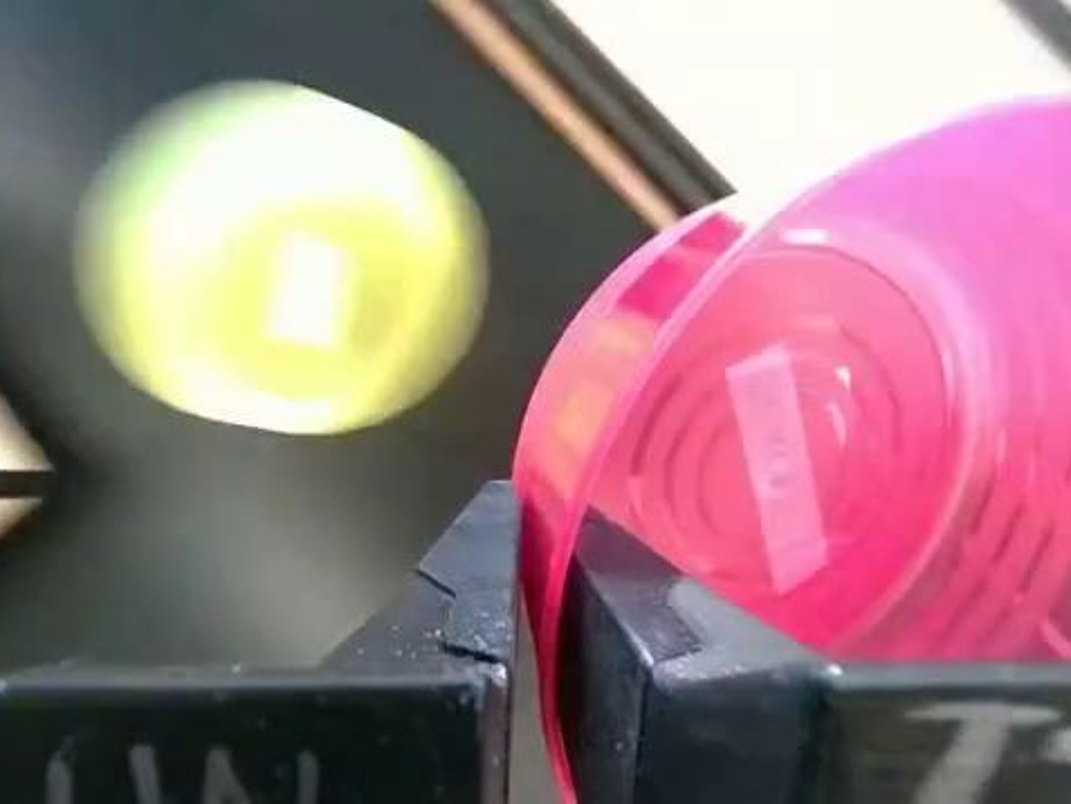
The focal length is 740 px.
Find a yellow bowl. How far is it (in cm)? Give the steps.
Location: (281, 277)
Endpoints: (83, 209), (481, 309)
Size in the image = √((481 - 83)² + (309 - 209)²) = 410 px
True size ≈ 16.6 cm
Distance from the camera = focal length · true size / size in the image = 740 · 16.6 / 410 = 30.0 cm
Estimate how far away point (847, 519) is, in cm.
14.0
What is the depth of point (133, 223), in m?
0.29
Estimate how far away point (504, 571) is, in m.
0.08
